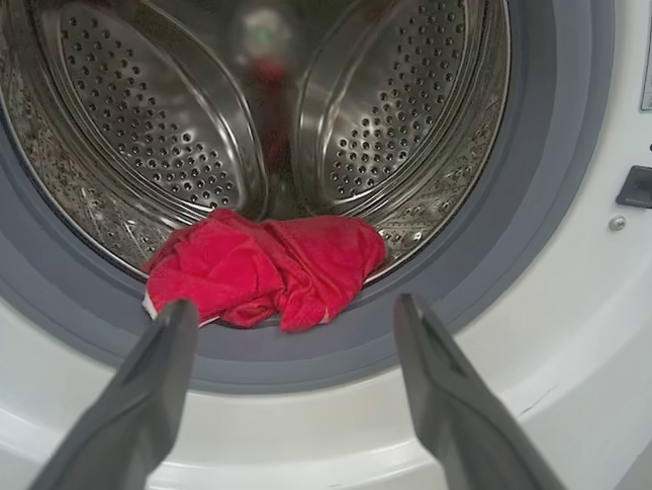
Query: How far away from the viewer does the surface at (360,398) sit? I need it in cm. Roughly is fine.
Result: The depth is 31 cm.
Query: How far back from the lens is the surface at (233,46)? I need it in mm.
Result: The surface at (233,46) sits about 518 mm away.
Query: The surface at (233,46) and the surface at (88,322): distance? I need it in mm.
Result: 363 mm
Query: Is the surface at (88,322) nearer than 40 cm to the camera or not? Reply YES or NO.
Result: YES
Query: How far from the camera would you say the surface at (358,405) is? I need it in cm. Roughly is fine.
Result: The surface at (358,405) sits about 31 cm away.
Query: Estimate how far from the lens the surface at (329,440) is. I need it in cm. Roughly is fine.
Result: 33 cm.
